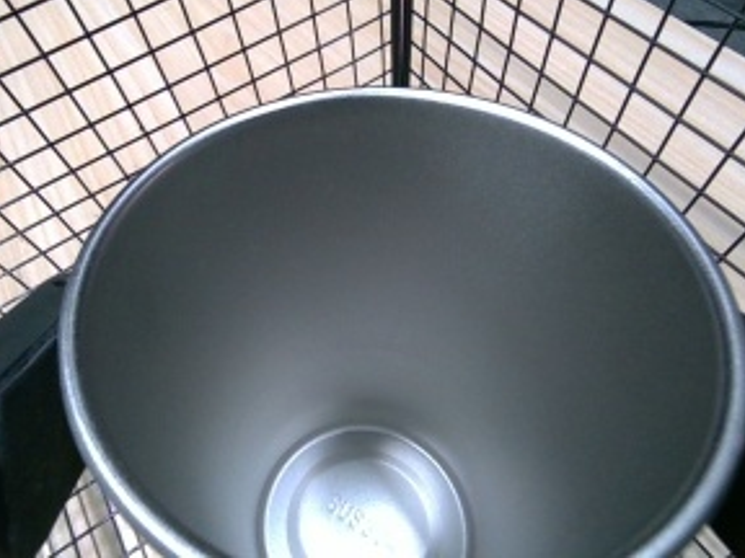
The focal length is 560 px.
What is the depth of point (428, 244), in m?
0.10
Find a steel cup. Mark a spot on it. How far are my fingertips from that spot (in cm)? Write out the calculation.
Where the fingertips would meet: pixel (348, 290), depth ≈ 11.2 cm
Steel cup: pixel (404, 326), depth ≈ 11.2 cm
Forward = object depth − fingertip depth = 11.2 − 11.2 = 0.0 cm
Right of the fingertips ≈ 1.1 cm
Down from the fingertips ≈ 0.7 cm
Straight-line distance = √(forward² + right² + down²) = √(0.0² + 1.1² + 0.7²) = 1.3 cm
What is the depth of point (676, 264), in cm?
7.5
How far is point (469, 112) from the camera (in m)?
0.09
